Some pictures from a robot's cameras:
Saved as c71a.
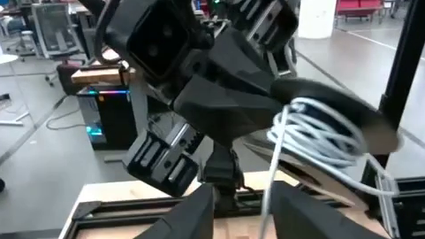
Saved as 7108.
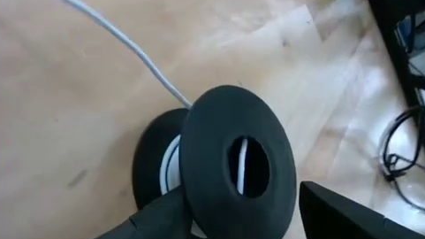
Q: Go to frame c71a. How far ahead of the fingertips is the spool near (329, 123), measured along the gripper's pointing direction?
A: Approx. 2.8cm.
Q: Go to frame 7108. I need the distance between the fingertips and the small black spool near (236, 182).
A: Approx. 0.7cm.
